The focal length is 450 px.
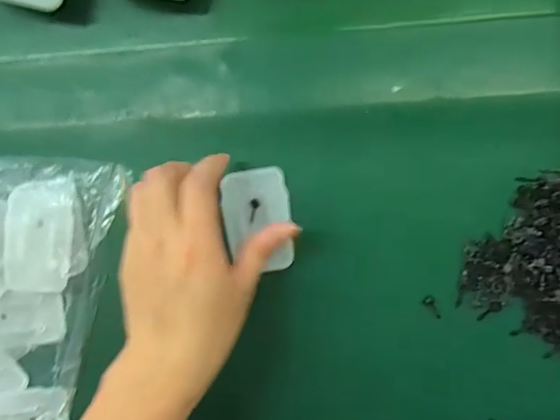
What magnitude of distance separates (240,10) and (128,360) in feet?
0.867

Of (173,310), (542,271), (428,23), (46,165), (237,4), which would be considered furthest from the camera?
(428,23)

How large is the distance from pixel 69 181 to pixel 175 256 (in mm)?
118

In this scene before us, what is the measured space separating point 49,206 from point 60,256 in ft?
0.113

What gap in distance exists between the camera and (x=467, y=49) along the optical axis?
0.415 m

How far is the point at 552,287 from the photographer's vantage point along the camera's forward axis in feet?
0.940

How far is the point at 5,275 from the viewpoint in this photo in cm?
32.1

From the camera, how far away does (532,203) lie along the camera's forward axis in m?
0.292

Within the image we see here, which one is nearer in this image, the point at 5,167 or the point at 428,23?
the point at 5,167

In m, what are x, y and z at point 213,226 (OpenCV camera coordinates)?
(-0.038, 0.009, 0.265)

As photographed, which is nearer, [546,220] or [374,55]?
[546,220]

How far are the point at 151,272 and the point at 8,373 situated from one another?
6.49 inches

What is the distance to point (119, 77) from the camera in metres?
0.319

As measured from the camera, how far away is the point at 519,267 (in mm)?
287

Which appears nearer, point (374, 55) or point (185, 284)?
point (185, 284)

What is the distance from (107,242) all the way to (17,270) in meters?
0.060

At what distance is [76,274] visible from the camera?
0.322m

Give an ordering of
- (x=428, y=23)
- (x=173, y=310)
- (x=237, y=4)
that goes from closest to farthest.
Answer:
(x=173, y=310)
(x=237, y=4)
(x=428, y=23)

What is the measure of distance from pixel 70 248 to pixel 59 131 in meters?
0.082

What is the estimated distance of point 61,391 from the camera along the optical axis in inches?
12.92

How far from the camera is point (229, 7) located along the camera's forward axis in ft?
1.148

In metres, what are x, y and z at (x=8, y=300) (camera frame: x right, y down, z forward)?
(-0.191, 0.064, 0.332)

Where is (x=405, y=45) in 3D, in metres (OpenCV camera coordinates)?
(0.118, -0.154, 0.416)
